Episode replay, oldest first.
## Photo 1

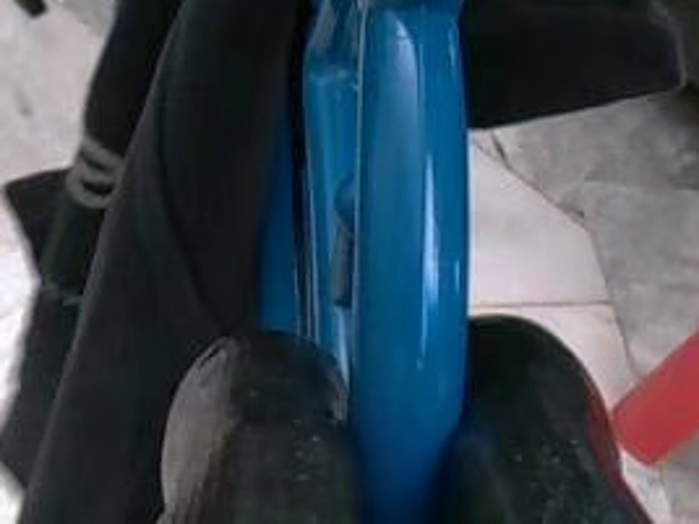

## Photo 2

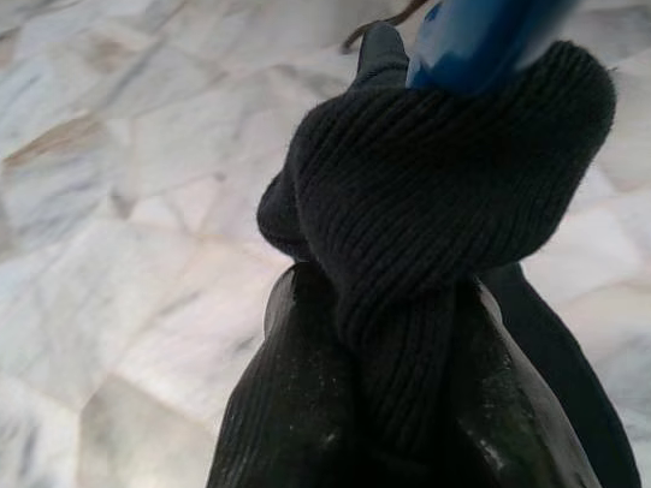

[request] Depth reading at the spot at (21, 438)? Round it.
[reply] Around 84 cm.
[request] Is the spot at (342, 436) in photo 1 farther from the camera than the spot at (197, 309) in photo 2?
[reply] No.
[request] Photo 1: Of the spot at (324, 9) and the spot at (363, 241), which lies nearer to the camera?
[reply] The spot at (363, 241).
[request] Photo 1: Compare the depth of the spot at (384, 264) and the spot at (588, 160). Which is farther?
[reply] The spot at (588, 160).
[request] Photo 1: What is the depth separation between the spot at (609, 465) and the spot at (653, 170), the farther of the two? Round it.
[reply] Around 114 cm.
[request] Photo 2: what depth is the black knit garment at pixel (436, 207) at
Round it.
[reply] Around 6 cm.
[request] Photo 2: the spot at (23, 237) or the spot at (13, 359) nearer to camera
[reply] The spot at (13, 359).
